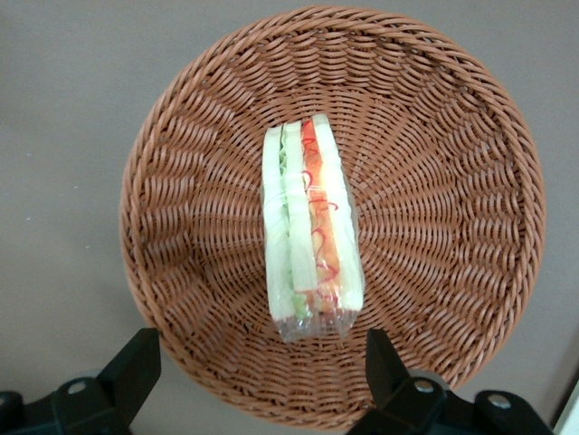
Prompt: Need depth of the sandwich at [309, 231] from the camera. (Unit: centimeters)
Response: around 19.0 centimeters

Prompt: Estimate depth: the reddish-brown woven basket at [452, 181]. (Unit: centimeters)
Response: around 28.4 centimeters

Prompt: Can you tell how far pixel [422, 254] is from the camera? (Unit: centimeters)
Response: around 28.3 centimeters

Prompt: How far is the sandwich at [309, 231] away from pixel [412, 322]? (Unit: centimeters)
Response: around 15.3 centimeters

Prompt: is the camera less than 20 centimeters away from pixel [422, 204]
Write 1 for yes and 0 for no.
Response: 0

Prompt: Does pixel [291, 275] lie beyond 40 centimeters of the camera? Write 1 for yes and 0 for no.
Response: 0

